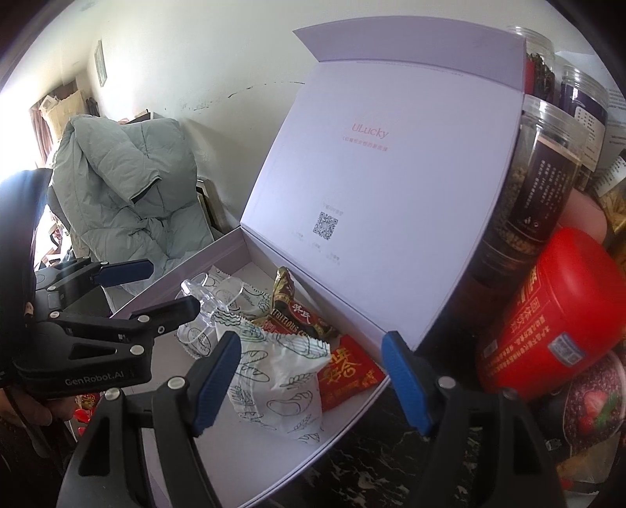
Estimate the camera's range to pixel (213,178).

70 cm

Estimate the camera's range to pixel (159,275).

61 cm

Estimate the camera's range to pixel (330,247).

19 cm

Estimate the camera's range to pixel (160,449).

4 cm

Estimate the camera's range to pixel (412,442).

15 cm

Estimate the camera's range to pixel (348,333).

21 cm

